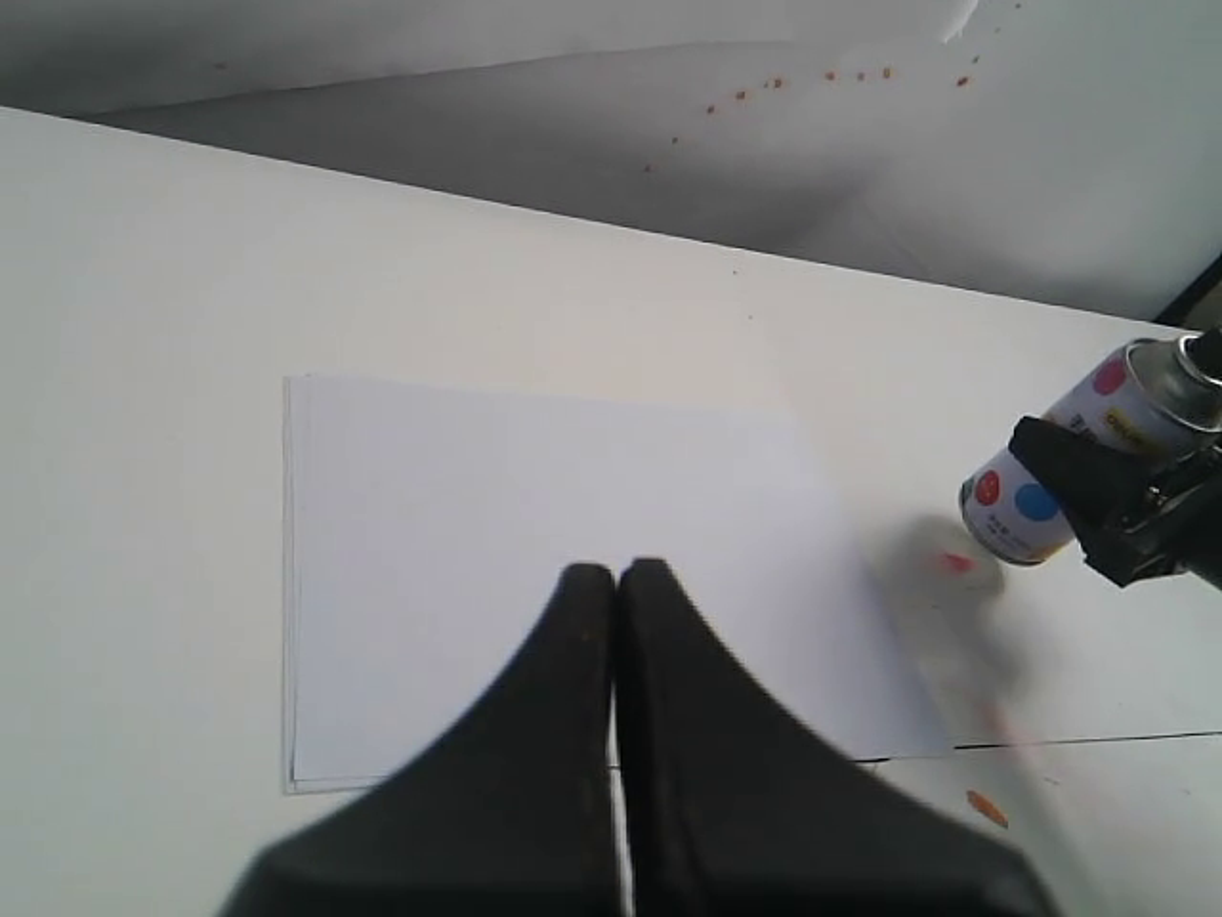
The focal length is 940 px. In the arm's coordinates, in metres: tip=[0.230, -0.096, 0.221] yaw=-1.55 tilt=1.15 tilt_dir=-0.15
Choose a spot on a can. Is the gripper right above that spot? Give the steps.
Can: pixel (1152, 400)
Going straight down, the gripper lands: below the picture
Gap right in the picture ≈ 0.295 m
Gap up in the picture ≈ 0.239 m
Picture right, in the arm's axes = (cos(yaw), sin(yaw)) = (cos(-1.55), sin(-1.55)) = (0.021, -1.000)
Picture up, in the arm's axes = (-sin(yaw), cos(yaw)) = (1.000, 0.021)
Move = gap right × picture right + gap up × picture up = 0.295 × (0.021, -1.000) + 0.239 × (1.000, 0.021) = (0.245, -0.290) m
Target = tip + move = (0.230, -0.096) + (0.245, -0.290) = (0.475, -0.386) m
Distance to move = √(0.245² + (-0.290)²) = 0.380 m
Lined up (within 0.02 m)? 0.380 ≥ 0.02, so no
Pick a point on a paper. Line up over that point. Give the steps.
Paper: pixel (443, 507)
Going straight down, the gripper lands: below the picture
Gap right in the picture ≈ 0.015 m
Gap up in the picture ≈ 0.217 m
Picture right, in the arm's axes = (cos(yaw), sin(yaw)) = (cos(-1.55), sin(-1.55)) = (0.021, -1.000)
Picture up, in the arm's axes = (-sin(yaw), cos(yaw)) = (1.000, 0.021)
Move = gap right × picture right + gap up × picture up = 0.015 × (0.021, -1.000) + 0.217 × (1.000, 0.021) = (0.217, -0.010) m
Target = tip + move = (0.230, -0.096) + (0.217, -0.010) = (0.447, -0.106) m
Distance to move = √(0.217² + (-0.010)²) = 0.217 m
Lined up to begin with (within 0.02 m)? 0.217 ≥ 0.02, so no
